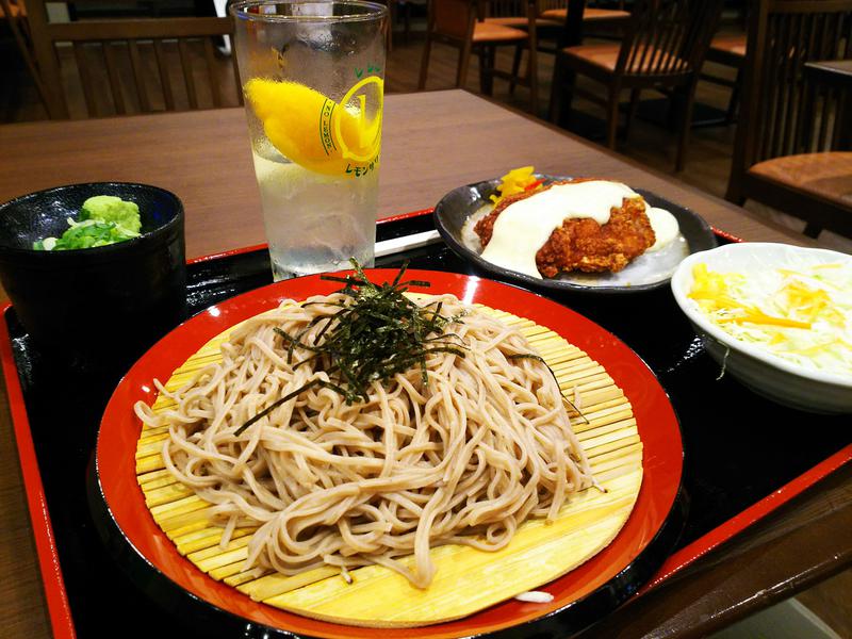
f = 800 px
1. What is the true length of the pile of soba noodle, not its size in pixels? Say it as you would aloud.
Seventeen centimetres
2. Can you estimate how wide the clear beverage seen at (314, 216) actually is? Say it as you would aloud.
Seven centimetres
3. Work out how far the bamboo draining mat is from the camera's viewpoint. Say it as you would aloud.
Twenty-nine centimetres
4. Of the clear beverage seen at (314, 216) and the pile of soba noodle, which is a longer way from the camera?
The clear beverage
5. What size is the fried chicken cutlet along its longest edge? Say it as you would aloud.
Eleven centimetres
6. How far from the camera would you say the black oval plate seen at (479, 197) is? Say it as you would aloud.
Fifty-four centimetres
